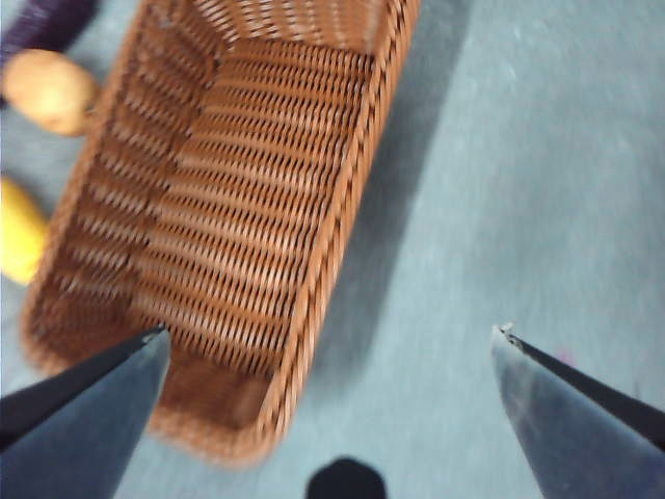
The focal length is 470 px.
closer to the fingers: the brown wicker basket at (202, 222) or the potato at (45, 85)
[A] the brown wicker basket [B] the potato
[A] the brown wicker basket
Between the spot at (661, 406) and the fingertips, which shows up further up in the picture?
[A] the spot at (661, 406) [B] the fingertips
[B] the fingertips
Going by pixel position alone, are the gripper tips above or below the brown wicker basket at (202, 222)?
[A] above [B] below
[B] below
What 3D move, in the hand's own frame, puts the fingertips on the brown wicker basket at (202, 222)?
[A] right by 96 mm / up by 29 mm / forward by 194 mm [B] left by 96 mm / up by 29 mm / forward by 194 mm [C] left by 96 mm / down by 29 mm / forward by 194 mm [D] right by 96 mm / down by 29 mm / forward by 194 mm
[C] left by 96 mm / down by 29 mm / forward by 194 mm
